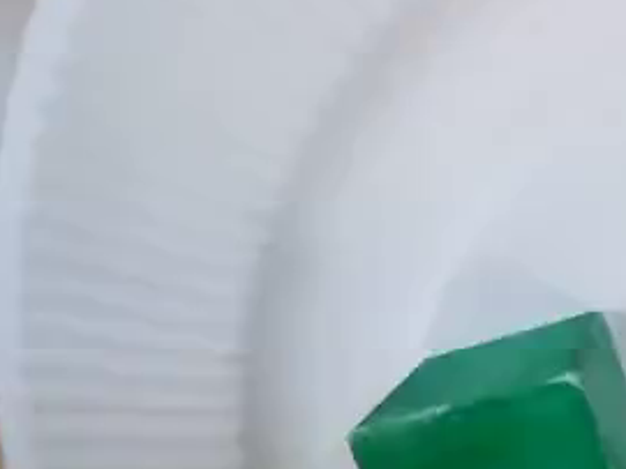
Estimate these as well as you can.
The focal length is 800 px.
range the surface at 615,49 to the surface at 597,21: 0.004 m.
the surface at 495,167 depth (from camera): 0.113 m.
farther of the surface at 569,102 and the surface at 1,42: The surface at 1,42.
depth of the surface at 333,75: 0.116 m.
